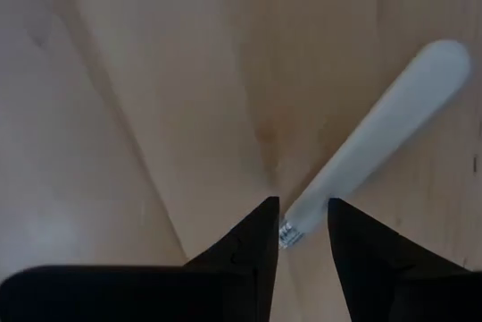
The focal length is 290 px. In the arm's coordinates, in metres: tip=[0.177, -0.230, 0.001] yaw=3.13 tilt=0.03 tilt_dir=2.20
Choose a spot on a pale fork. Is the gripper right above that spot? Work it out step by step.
Pale fork: pixel (378, 134)
Spot straight below the gripper: (305, 197)
Error right in the picture ≈ 0.028 m
Error up in the picture ≈ 0.027 m
Picture right, in the arm's axes = (cos(yaw), sin(yaw)) = (cos(3.13), sin(3.13)) = (-1.000, 0.012)
Picture up, in the arm's axes = (-sin(yaw), cos(yaw)) = (-0.012, -1.000)
Move = error right × picture right + error up × picture up = 0.028 × (-1.000, 0.012) + 0.027 × (-0.012, -1.000) = (-0.028, -0.027) m
Goal = tip + move = (0.177, -0.230) + (-0.028, -0.027) = (0.149, -0.257) m
Distance to move = √((-0.028)² + (-0.027)²) = 0.039 m
Lined up (within 0.02 m)? 0.039 ≥ 0.02, so no
